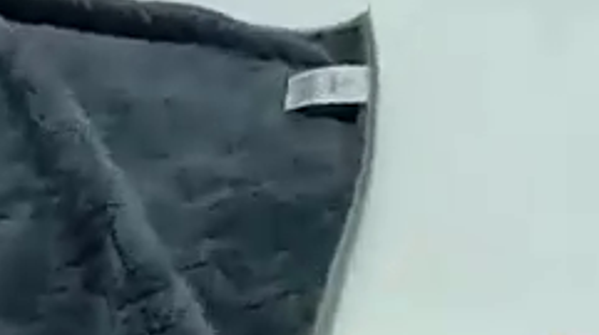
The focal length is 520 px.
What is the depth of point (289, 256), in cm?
23.0
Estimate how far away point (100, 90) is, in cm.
32.1
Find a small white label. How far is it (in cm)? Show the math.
Location: (329, 85)
Opposite edges: (288, 90), (369, 83)
Size in pixels = √((369 - 288)² + (90 - 83)²) = 81 px
True size ≈ 5.1 cm
Distance = focal length × true size / size in pixels = 520 × 5.1 / 81 = 32.7 cm
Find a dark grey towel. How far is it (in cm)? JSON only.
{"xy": [80, 167], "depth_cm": 24.3}
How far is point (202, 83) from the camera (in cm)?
33.6
